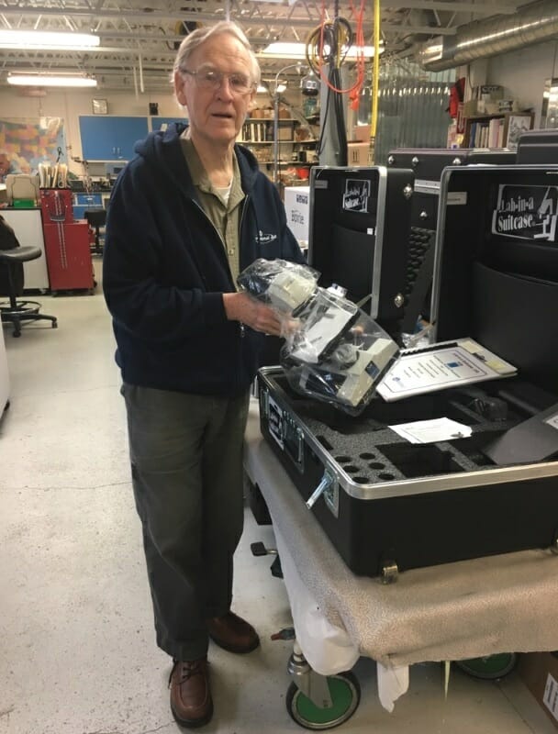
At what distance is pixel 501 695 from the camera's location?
4.91 ft

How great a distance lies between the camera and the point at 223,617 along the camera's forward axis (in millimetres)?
1669

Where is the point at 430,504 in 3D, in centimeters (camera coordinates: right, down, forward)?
(21, 19, 82)

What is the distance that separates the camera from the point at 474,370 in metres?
1.17

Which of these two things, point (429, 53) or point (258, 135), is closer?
point (429, 53)

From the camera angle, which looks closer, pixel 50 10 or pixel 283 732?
pixel 283 732

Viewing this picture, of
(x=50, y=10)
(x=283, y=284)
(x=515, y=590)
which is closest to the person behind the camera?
(x=515, y=590)

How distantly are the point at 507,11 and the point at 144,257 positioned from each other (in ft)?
19.4

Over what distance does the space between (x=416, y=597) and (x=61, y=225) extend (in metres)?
5.78

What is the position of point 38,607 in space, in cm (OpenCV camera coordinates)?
(-76, 76, 186)

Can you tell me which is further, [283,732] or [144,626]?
[144,626]

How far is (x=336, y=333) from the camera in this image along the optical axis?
98cm

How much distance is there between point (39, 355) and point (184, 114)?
350cm

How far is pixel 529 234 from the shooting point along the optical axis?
1.17 m

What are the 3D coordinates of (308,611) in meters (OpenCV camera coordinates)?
(0.05, 0.40, 0.97)

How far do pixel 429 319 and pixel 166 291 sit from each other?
666 millimetres

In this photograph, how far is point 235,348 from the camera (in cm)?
126

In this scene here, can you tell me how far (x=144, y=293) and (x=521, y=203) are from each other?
770mm

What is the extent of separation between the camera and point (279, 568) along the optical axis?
179 centimetres

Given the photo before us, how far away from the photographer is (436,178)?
1.75m

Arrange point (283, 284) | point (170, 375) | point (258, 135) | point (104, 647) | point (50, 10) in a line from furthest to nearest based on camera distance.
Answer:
point (258, 135) → point (50, 10) → point (104, 647) → point (170, 375) → point (283, 284)

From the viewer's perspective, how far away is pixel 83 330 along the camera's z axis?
196 inches

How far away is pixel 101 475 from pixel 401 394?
1.95 metres
